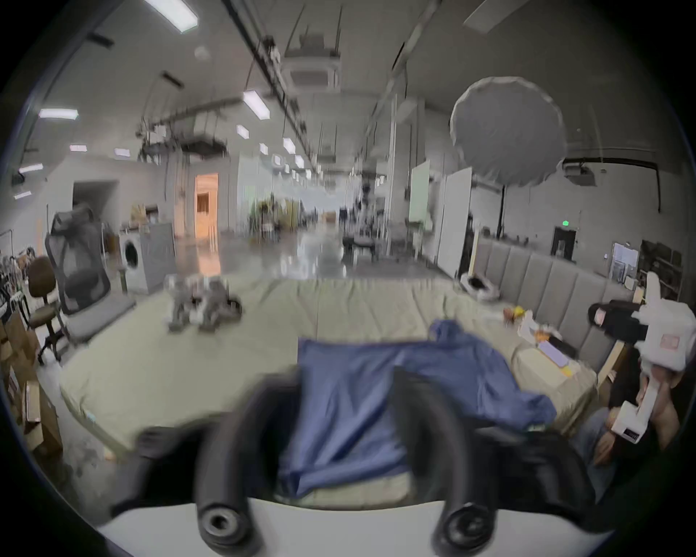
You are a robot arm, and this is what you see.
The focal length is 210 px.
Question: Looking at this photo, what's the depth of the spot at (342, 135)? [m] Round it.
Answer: 6.66 metres

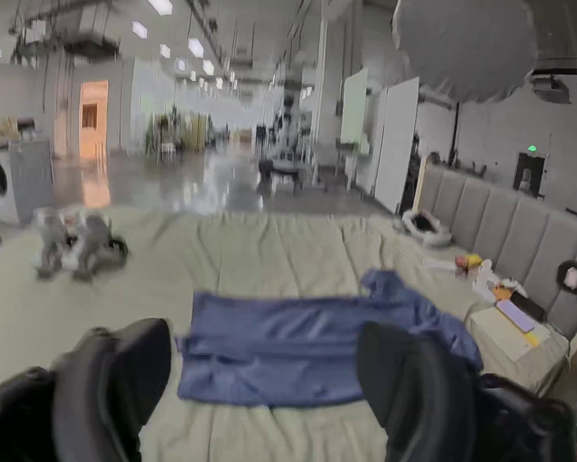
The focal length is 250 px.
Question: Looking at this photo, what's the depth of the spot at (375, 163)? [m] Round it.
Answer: 3.77 metres

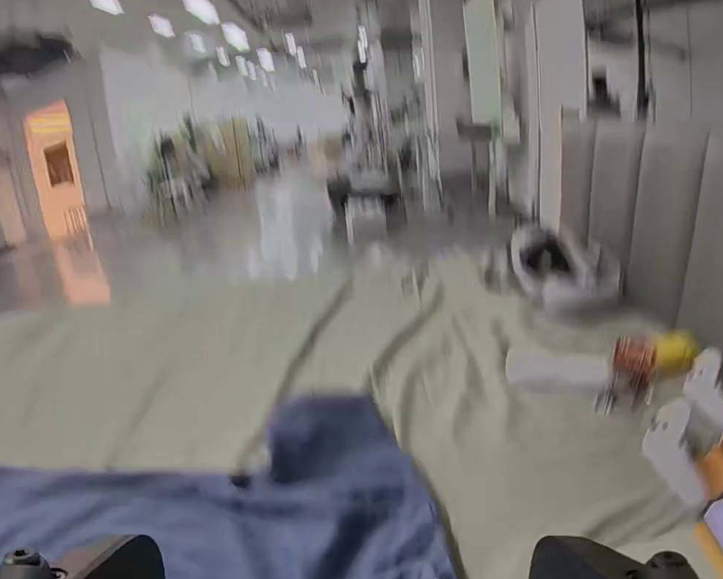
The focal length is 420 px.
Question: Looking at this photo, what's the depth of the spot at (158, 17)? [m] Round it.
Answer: 6.00 metres

